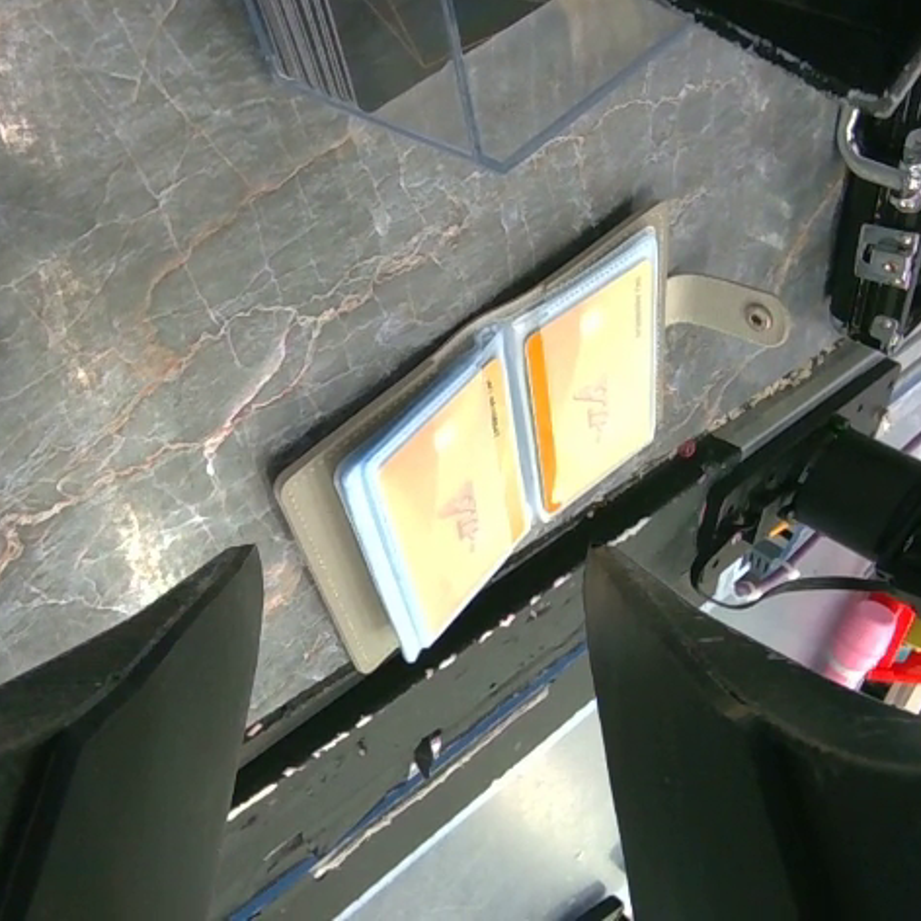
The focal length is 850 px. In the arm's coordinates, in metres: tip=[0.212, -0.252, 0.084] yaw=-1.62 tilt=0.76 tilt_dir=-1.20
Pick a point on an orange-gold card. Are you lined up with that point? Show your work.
Orange-gold card: at (588, 354)
Going straight down, the gripper lands at: (203, 393)
Gap right in the picture: about 0.128 m
Gap up in the picture: about -0.029 m (measured parallel to the ground, though from here the point appears above the landing spot)
Picture right, in the arm's axes = (cos(yaw), sin(yaw)) = (cos(-1.62), sin(-1.62)) = (-0.049, -0.999)
Picture up, in the arm's axes = (-sin(yaw), cos(yaw)) = (0.999, -0.049)
Move = gap right * picture right + gap up * picture up = 0.128 * (-0.049, -0.999) + (-0.029) * (0.999, -0.049) = (-0.035, -0.126) m
Target = tip + move = (0.212, -0.252) + (-0.035, -0.126) = (0.177, -0.378) m
Length of the move = sqrt((-0.035)^2 + (-0.126)^2) = 0.131 m
Lined up (within 0.02 m)? 0.131 >= 0.02, so no
